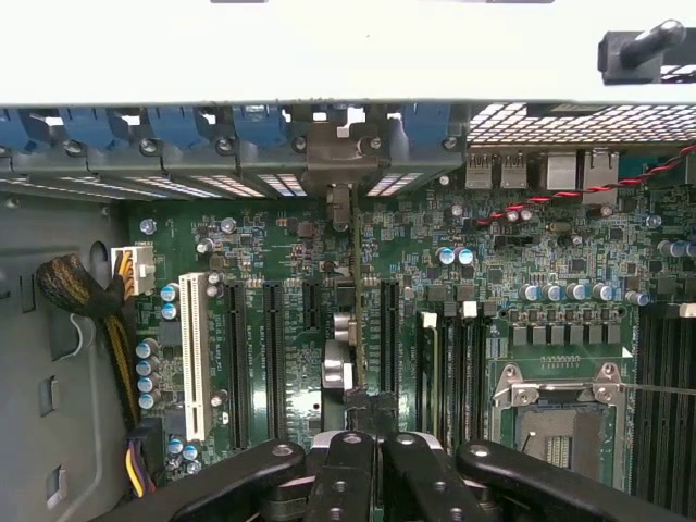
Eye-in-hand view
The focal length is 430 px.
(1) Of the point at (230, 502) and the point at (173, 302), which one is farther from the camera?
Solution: the point at (173, 302)
